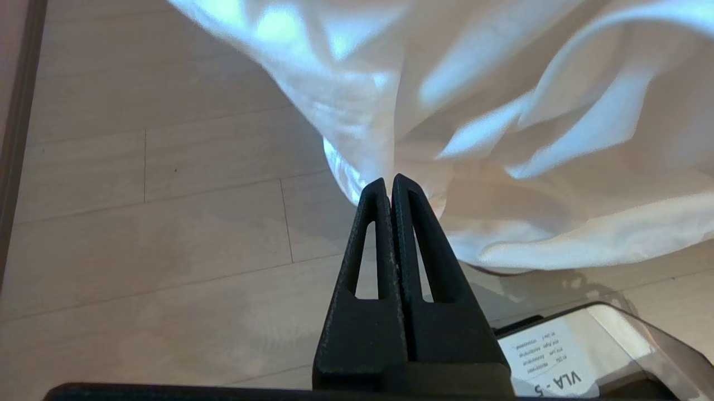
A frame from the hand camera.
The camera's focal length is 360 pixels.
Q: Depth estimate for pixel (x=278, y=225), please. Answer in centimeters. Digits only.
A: 75.9
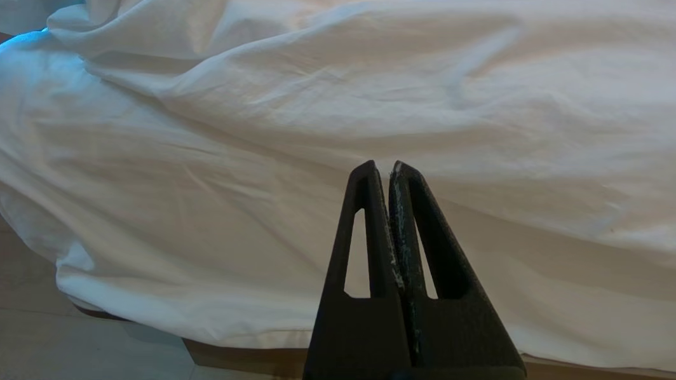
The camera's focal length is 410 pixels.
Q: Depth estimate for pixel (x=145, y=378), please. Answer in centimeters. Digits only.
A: 74.1
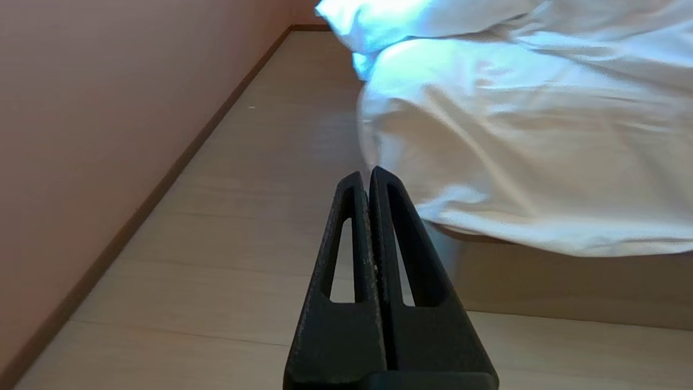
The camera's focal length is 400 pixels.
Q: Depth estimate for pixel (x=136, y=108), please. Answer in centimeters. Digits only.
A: 108.6
